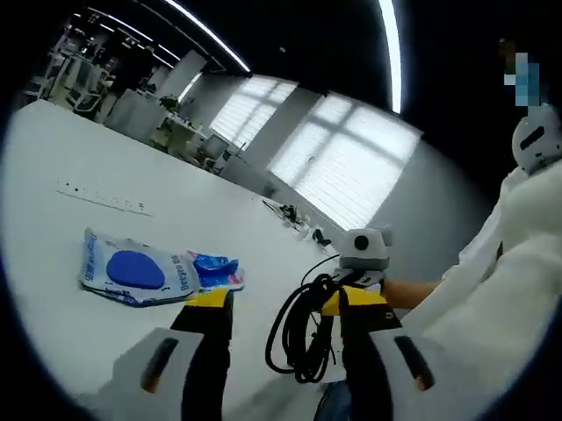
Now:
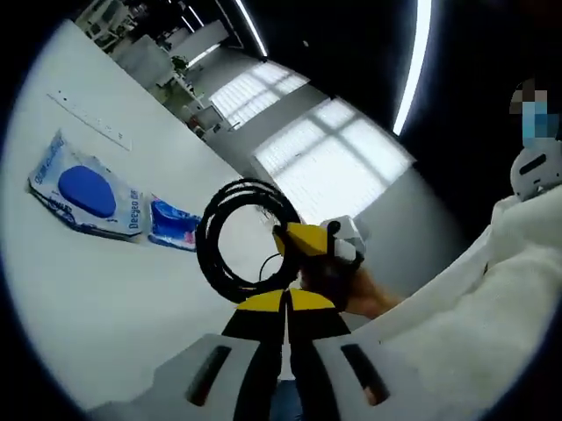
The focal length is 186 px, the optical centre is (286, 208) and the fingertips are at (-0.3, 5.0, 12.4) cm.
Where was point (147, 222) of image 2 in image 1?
[194, 280]
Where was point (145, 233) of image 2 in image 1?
[196, 289]
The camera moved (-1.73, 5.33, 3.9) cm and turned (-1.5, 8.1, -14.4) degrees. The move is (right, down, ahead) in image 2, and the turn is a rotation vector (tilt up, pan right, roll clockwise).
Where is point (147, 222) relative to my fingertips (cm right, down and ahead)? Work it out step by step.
Match in image 1: (194, 280)
Lens distortion: too large to triangulate
Depth by eye ≈ 23.1 cm
Right of the camera ≈ -22.0 cm
Down from the camera ≈ 2.2 cm
From the fingertips = (right, down, depth) − fingertips = (-22.0, 2.2, 23.1) − (-0.3, 5.0, 12.4) = (-21.7, -2.8, 10.7) cm
Between the fingers? no
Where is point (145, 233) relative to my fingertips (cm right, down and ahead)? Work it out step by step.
Match in image 1: (196, 289)
Lens distortion: too large to triangulate
Depth by eye ≈ 23.5 cm
Right of the camera ≈ -23.0 cm
Down from the camera ≈ 4.2 cm
From the fingertips = (right, down, depth) − fingertips = (-23.0, 4.2, 23.5) − (-0.3, 5.0, 12.4) = (-22.7, -0.8, 11.1) cm
Between the fingers? no
